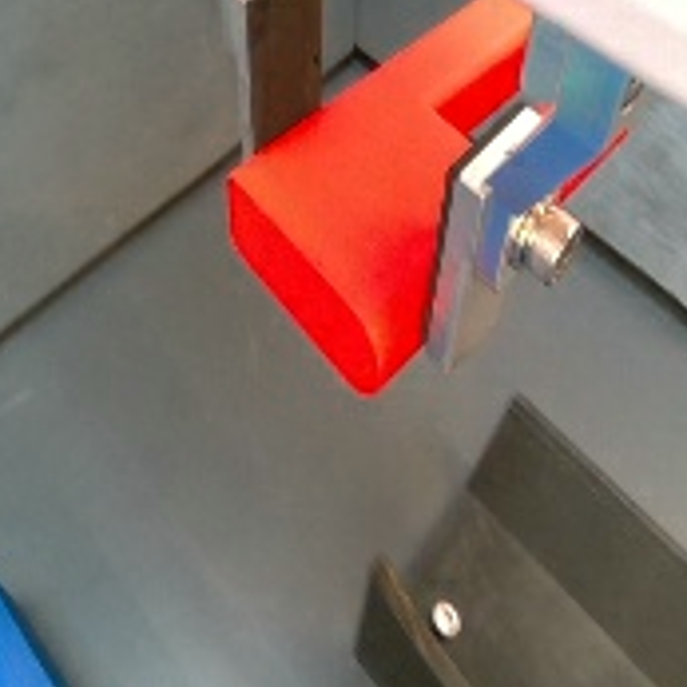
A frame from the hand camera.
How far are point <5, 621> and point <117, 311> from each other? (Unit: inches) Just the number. 5.8
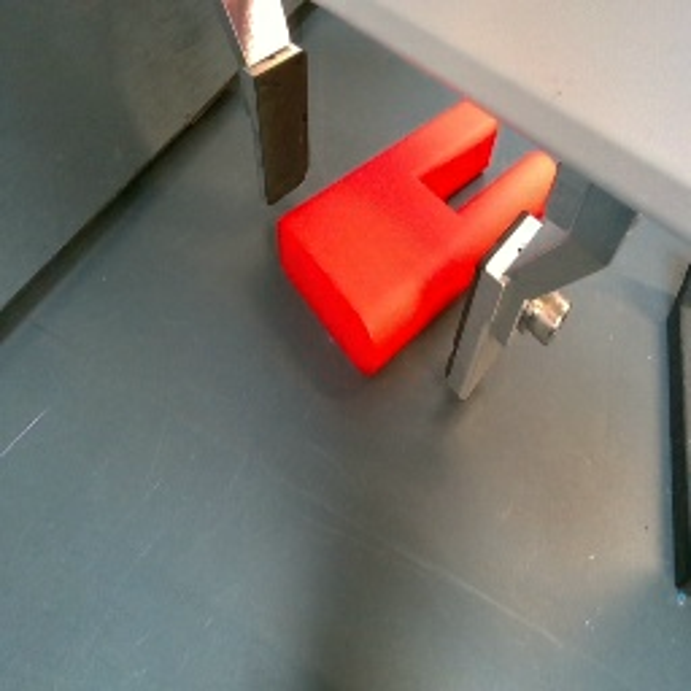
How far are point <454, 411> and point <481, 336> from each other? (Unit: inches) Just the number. 0.9
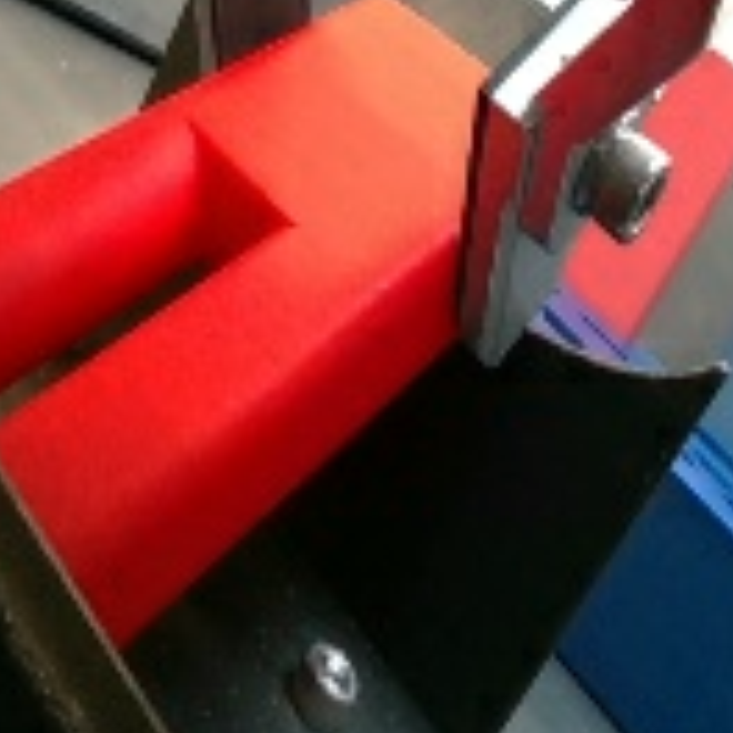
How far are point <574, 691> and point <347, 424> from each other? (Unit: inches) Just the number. 5.6
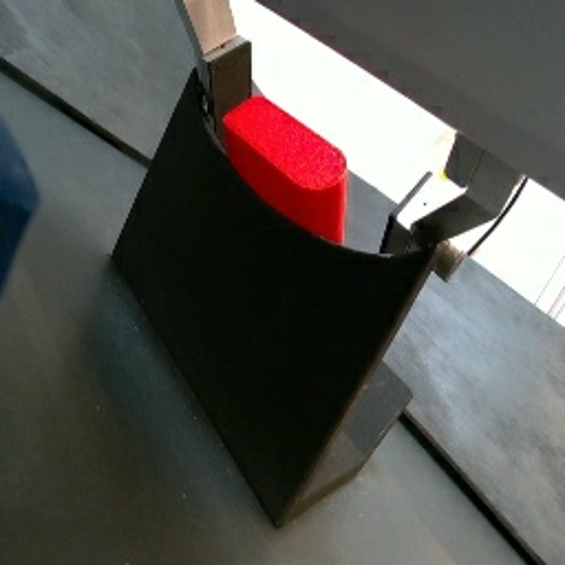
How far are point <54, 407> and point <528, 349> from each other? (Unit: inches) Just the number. 15.6
